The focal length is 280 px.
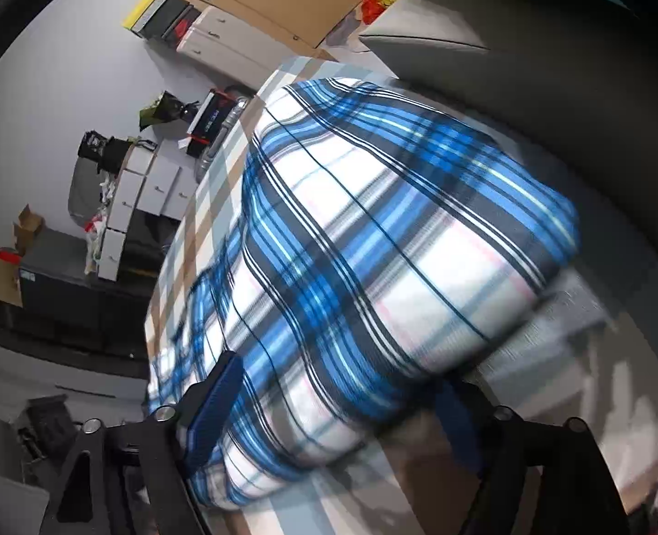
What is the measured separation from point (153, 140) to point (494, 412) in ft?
6.111

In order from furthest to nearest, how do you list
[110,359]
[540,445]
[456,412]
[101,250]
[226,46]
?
1. [110,359]
2. [101,250]
3. [226,46]
4. [456,412]
5. [540,445]

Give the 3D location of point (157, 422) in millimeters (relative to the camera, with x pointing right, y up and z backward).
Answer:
(-50, -44, -61)

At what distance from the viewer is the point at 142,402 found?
7.637ft

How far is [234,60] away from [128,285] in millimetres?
1559

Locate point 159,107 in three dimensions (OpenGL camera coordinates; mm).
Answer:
(-923, 874, -1141)

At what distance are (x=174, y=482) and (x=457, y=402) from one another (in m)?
0.080

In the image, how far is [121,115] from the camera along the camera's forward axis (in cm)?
119.5

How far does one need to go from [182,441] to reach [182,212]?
1628 millimetres

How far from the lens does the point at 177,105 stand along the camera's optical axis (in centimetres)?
123.4

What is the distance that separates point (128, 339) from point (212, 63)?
206.3cm

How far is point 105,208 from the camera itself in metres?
1.270

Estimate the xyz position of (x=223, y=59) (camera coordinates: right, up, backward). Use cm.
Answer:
(-47.3, 93.5, -94.2)

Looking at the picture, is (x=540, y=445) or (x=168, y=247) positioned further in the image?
(x=168, y=247)

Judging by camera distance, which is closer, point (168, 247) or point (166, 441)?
point (166, 441)

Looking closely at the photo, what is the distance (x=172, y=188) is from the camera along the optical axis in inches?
51.69

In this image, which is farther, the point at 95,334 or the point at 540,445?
the point at 95,334

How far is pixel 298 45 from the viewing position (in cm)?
139.7

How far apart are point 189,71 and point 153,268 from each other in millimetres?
1340

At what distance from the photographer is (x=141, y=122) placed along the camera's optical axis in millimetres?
1158

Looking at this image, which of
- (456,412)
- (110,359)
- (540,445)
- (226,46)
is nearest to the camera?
(540,445)

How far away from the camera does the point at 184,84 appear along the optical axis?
4.151ft

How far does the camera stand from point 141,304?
1667 millimetres
